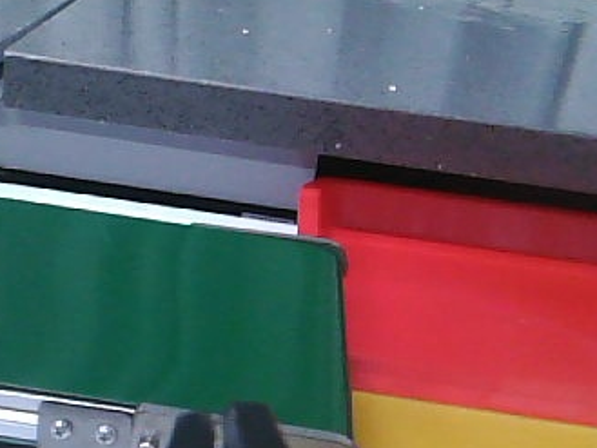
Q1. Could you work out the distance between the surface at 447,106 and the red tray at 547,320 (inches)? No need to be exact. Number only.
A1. 6

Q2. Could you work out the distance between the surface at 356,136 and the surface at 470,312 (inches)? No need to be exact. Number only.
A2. 5

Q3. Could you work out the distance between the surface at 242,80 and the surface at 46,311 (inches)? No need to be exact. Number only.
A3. 11

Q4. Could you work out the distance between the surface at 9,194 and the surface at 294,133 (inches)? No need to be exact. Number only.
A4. 8

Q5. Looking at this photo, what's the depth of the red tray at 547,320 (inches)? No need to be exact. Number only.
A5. 22

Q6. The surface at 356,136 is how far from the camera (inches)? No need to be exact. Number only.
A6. 23

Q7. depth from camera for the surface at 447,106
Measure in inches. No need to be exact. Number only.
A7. 24

